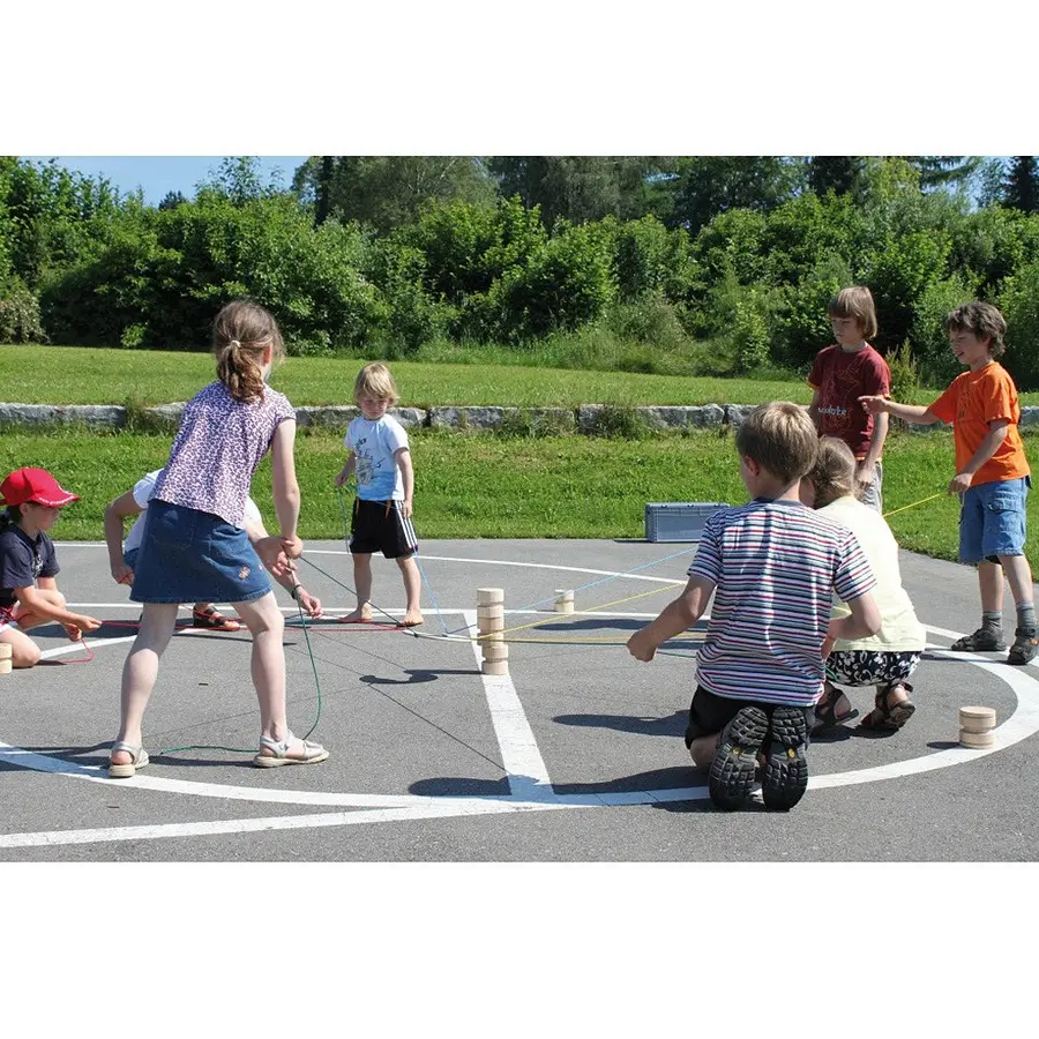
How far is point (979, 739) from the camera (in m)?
5.68
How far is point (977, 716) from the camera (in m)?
5.66
